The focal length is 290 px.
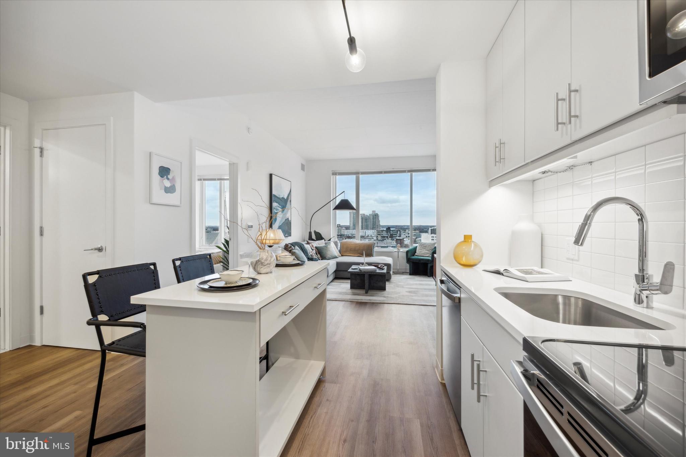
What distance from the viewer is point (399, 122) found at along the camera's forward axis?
4.53 m

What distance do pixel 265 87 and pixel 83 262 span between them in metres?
2.40

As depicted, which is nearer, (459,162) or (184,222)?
(459,162)

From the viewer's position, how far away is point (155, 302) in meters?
1.22

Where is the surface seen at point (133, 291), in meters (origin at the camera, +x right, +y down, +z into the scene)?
(-1.22, 0.37, 1.67)

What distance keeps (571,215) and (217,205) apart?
6.88 m

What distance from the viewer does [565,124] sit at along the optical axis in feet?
3.61

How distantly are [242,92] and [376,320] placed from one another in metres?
2.88

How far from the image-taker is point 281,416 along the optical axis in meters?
1.60

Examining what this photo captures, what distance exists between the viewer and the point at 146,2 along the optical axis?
160cm

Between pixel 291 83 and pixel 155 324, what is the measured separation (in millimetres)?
2100

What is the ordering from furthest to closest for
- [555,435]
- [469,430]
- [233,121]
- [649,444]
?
[233,121]
[469,430]
[555,435]
[649,444]

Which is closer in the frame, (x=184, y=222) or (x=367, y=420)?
(x=367, y=420)

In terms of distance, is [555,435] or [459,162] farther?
[459,162]

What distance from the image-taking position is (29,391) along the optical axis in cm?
206

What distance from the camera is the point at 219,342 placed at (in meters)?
1.21

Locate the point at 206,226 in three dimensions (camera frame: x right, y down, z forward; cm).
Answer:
(-330, -5, 696)

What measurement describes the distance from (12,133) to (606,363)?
4.46 m

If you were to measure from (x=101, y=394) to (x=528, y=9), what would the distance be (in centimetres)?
357

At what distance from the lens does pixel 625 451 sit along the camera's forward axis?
36cm

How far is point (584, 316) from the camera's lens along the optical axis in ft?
3.93

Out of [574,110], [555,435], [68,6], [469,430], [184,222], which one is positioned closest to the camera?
[555,435]

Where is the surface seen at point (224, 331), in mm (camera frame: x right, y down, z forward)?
(-496, 429, 1198)
